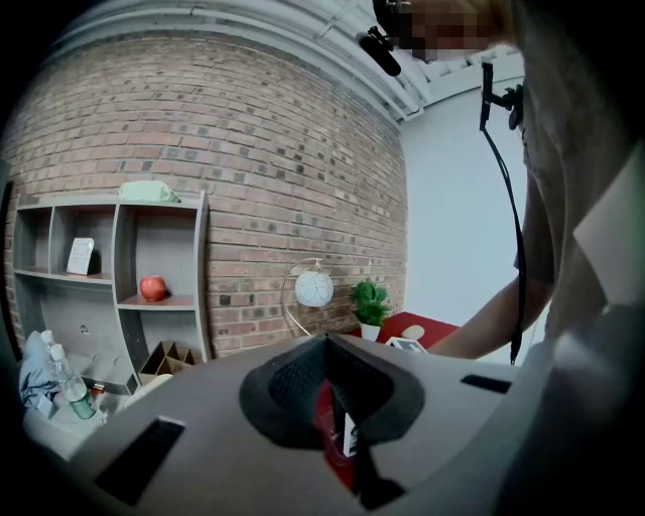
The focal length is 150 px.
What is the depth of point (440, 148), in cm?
96.2
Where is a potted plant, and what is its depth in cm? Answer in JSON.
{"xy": [368, 298], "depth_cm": 75.0}
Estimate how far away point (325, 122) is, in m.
0.714
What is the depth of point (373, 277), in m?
0.982
